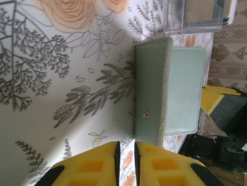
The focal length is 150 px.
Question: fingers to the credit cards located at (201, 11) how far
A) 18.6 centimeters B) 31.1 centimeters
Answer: A

